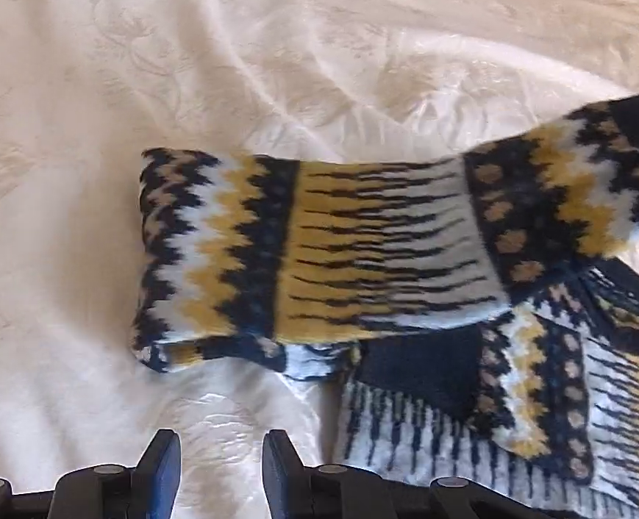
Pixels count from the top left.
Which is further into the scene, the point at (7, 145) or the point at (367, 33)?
The point at (367, 33)

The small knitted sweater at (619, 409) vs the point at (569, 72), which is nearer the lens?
The small knitted sweater at (619, 409)

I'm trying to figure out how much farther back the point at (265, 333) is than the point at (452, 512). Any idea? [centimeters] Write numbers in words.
Fifteen centimetres

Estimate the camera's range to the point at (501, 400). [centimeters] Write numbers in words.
Twenty-seven centimetres

